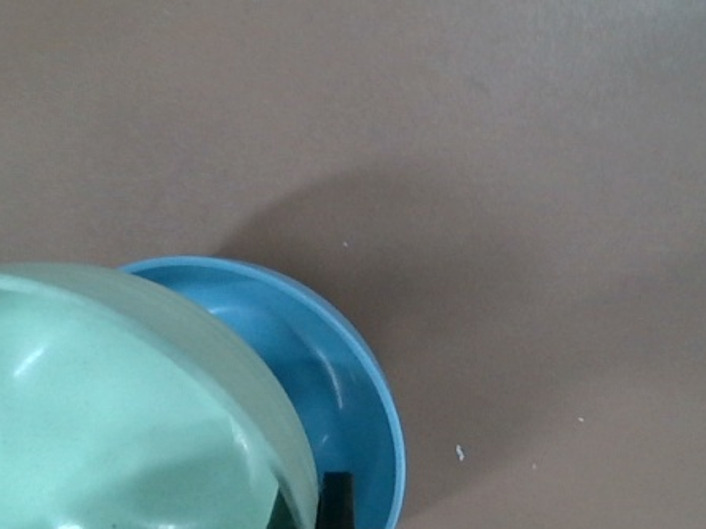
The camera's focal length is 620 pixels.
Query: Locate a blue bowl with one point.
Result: (x=323, y=359)
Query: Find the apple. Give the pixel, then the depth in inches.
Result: I can't answer that: there isn't an apple in the photo.
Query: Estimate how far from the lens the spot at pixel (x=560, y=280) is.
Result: about 8.6 inches
